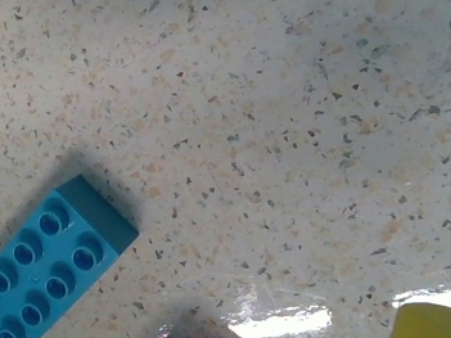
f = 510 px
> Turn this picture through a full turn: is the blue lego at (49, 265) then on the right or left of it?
left
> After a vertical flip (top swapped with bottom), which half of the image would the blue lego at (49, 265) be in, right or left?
left
